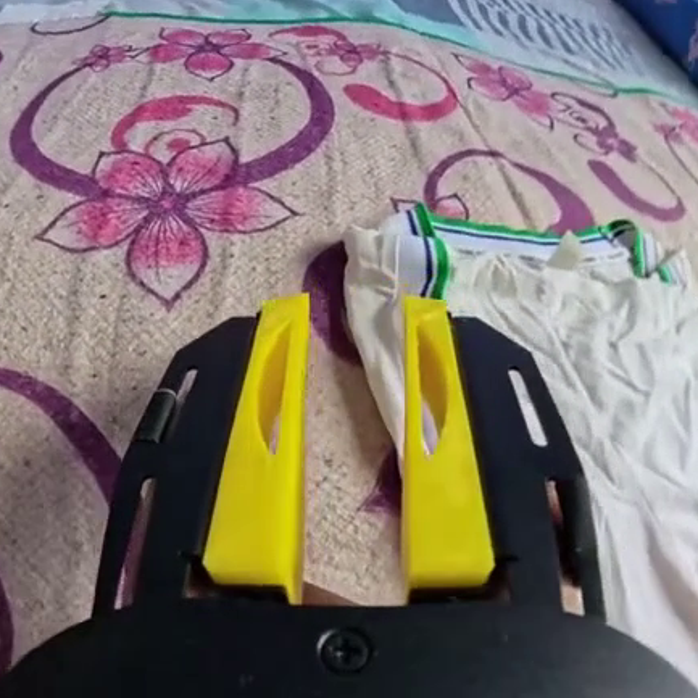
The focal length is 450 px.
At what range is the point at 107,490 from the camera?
209 mm

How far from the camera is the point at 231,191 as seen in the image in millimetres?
317

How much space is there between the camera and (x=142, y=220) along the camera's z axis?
291 mm

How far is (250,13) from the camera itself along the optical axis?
1.703 ft

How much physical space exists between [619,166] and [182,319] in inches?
20.56

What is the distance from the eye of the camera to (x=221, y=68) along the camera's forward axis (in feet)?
1.357

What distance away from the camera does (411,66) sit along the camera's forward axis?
0.463 m

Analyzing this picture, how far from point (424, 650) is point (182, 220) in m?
0.304

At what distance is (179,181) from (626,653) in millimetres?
357

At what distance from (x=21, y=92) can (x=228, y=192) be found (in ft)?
0.959

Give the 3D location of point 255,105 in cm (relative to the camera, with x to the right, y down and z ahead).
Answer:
(-9.0, -22.8, 38.3)

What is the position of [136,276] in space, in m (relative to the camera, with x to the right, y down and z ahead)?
(-0.136, -0.044, 0.268)

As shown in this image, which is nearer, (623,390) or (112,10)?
(623,390)

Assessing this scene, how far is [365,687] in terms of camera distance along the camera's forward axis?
1.85 inches

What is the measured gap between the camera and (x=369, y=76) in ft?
1.437

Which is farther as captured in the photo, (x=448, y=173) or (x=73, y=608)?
(x=448, y=173)

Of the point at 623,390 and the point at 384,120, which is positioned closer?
the point at 623,390

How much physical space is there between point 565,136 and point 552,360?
362 millimetres

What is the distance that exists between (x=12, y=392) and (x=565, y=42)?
1037mm

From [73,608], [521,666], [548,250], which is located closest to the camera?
[521,666]

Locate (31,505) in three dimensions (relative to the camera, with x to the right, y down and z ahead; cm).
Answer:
(-16.5, 8.5, 19.6)

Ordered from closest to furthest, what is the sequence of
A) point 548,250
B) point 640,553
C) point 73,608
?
point 73,608, point 640,553, point 548,250

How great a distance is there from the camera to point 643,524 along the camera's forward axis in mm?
229
